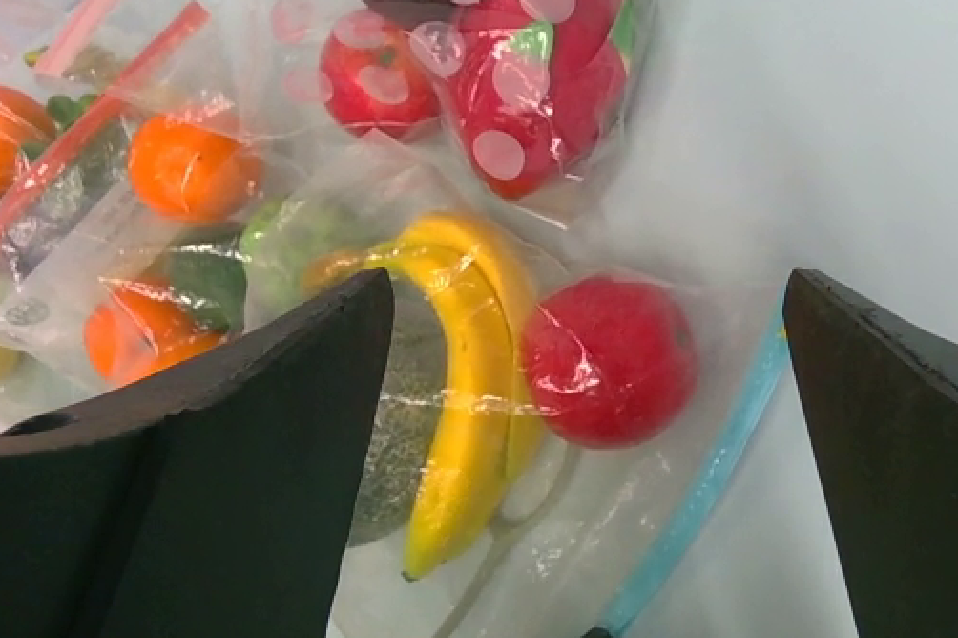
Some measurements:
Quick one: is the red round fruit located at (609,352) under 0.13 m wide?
yes
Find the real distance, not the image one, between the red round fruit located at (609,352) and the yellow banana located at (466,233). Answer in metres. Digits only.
0.098
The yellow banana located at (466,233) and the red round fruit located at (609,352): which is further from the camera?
yellow banana
